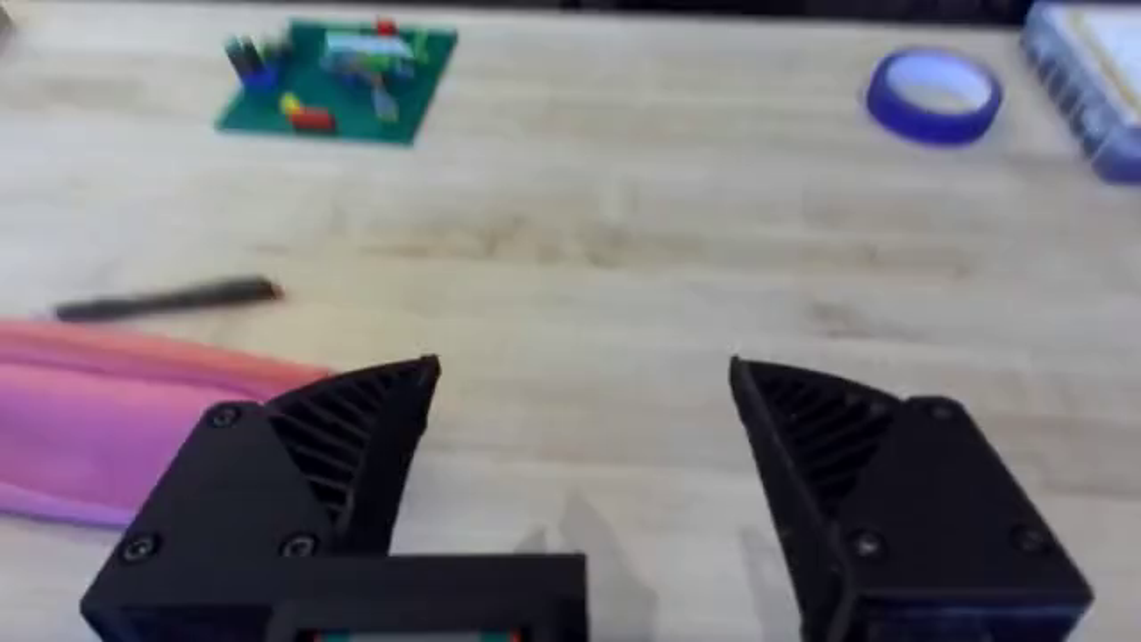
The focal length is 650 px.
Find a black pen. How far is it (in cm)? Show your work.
Location: (170, 302)
Opposite edges: (56, 316), (277, 285)
Apparent span = sqrt((277 - 56)^2 + (316 - 285)^2) = 223 px
Actual span: about 13.4 cm
Depth = focal length * actual span / apparent span = 650 * 13.4 / 223 = 39.1 cm
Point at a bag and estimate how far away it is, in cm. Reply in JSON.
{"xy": [125, 421], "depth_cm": 28.4}
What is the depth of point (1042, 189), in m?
0.474
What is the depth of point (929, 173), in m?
0.483
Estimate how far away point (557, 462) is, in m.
0.348
